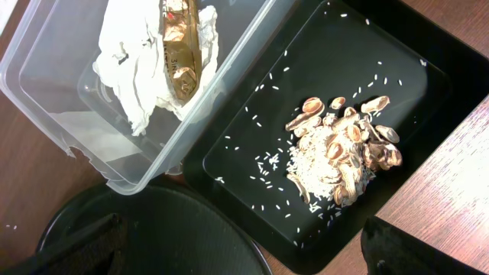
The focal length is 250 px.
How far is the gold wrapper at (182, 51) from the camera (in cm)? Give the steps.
Physical span ≈ 3.8 cm
Endpoints: (164, 53), (199, 50)
Apparent span = √((199 - 164)² + (53 - 50)²) = 35 px
Distance = focal length · physical span / apparent span = 250 · 3.8 / 35 = 27.1 cm
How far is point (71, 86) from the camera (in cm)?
31.1
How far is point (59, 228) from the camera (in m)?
0.36
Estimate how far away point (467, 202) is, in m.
0.26
